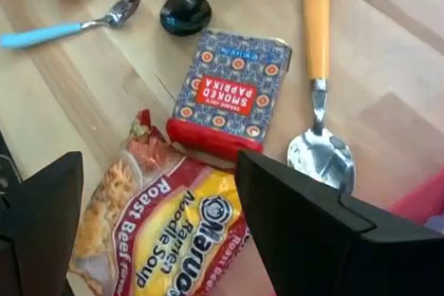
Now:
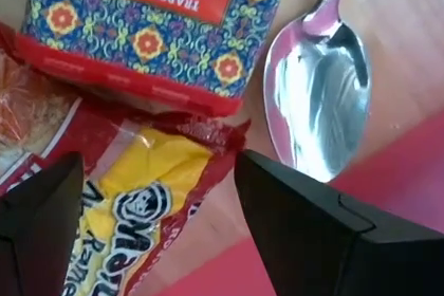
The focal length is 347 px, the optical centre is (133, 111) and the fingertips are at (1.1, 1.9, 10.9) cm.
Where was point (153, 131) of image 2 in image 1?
[219, 171]
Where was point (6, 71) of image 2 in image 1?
[157, 143]
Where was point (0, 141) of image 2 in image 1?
[149, 169]
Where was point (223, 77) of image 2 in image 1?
[251, 134]
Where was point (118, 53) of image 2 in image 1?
[207, 124]
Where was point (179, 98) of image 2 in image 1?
[231, 140]
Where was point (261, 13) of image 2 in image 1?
[265, 110]
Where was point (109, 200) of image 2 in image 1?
[197, 200]
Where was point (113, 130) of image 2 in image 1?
[201, 169]
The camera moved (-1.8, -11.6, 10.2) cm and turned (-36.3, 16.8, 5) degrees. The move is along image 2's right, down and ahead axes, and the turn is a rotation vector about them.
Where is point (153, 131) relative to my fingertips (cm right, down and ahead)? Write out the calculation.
Match in image 1: (219, 171)
Lens distortion: small
Corrected for the turn = (219, 171) rotated by (36.3, -16.8, -5) degrees = (110, -66)
Disparity in y = -66 − 131 = -197 px
Pixels from centre = -66 − 111 = -177 px
Depth = (focal length × move down − pixels from centre × move ahead) ÷ disparity = (347 × (-11.6) − (-177) × 10.2) ÷ (-197) = (-4025.2 − (-1805.4)) ÷ (-197) = -2219.8 ÷ (-197) = 11.3 cm
Right of the camera = (x − centre x) × depth ÷ focal length = (153 − 133) × 11.3 ÷ 347 = 0.7 cm
Down from the camera = (y − centre y) × depth ÷ focal length = (131 − 111) × 11.3 ÷ 347 = 0.7 cm
Offset = (right, down, depth) − fingertips = (0.7, 0.7, 11.3) − (1.1, 1.9, 10.9) = (-0.4, -1.2, 0.4) cm
Between the fingers? maybe
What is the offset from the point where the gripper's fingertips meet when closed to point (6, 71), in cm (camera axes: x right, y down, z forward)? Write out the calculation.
Match in image 1: (157, 143)
Lens distortion: small
Corrected for the turn = (157, 143) rotated by (36.3, -16.8, -5) degrees = (37, -99)
Disparity in y = -99 − 71 = -170 px
Pixels from centre = -99 − 111 = -210 px
Depth = (focal length × move down − pixels from centre × move ahead) ÷ disparity = (347 × (-11.6) − (-210) × 10.2) ÷ (-170) = (-4025.2 − (-2142)) ÷ (-170) = -1883.2 ÷ (-170) = 11.1 cm
Right of the camera = (x − centre x) × depth ÷ focal length = (6 − 133) × 11.1 ÷ 347 = -4.1 cm
Down from the camera = (y − centre y) × depth ÷ focal length = (71 − 111) × 11.1 ÷ 347 = -1.3 cm
Offset = (right, down, depth) − fingertips = (-4.1, -1.3, 11.1) − (1.1, 1.9, 10.9) = (-5.2, -3.2, 0.2) cm
Between the fingers? no
